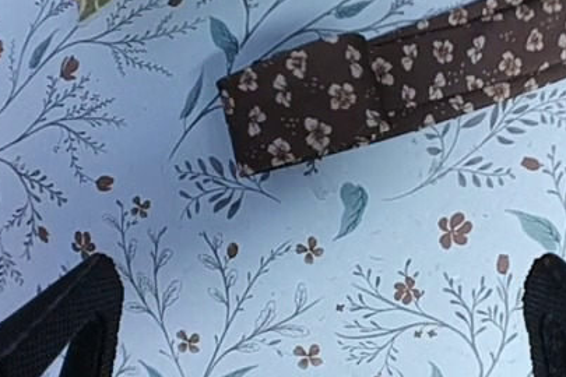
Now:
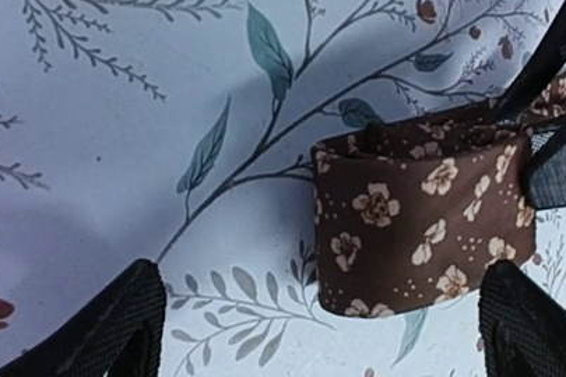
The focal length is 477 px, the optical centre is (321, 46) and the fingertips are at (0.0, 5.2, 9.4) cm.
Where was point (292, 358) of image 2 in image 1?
[248, 216]
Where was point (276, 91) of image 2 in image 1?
[228, 58]
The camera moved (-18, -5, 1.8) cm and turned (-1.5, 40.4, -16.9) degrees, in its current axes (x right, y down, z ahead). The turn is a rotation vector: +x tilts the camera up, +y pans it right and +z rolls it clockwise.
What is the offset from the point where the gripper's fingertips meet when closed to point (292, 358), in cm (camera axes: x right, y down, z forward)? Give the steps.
Match in image 1: (248, 216)
Lens distortion: large, but it has little effect on this depth
With the camera's turn undone = (248, 216) rotated by (1.5, -40.4, 16.9) degrees = (-310, 180)
Parallax in x = -310 - 292 = -602 px
Pixels from centre = -310 - 321 = -631 px
Depth = (focal length * move right - pixels from centre * move ahead) / parallax = (477 * (-18) - (-631) * 1.8) / (-602) = (-8586 - (-1135.8)) / (-602) = -7450.2 / (-602) = 12.4 cm
Right of the camera ≈ -0.9 cm
Down from the camera ≈ 9.5 cm
Offset = (right, down, depth) - fingertips = (-0.9, 9.5, 12.4) - (0.0, 5.2, 9.4) = (-0.9, 4.3, 3.0) cm
Is that point where the fingertips would close? no
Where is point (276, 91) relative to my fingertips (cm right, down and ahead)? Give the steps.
Match in image 1: (228, 58)
Lens distortion: small
With the camera's turn undone = (228, 58) rotated by (1.5, -40.4, 16.9) degrees = (-266, -66)
Parallax in x = -266 - 276 = -542 px
Pixels from centre = -266 - 321 = -587 px
Depth = (focal length * move right - pixels from centre * move ahead) / parallax = (477 * (-18) - (-587) * 1.8) / (-542) = (-8586 - (-1056.6)) / (-542) = -7529.4 / (-542) = 13.9 cm
Right of the camera = (x - centre x) * depth / focal length = (276 - 321) * 13.9 / 477 = -1.3 cm
Down from the camera = (y - centre y) * depth / focal length = (91 - 46) * 13.9 / 477 = 1.3 cm
Offset = (right, down, depth) - fingertips = (-1.3, 1.3, 13.9) - (0.0, 5.2, 9.4) = (-1.3, -3.9, 4.5) cm
Is that point where the fingertips would close? no
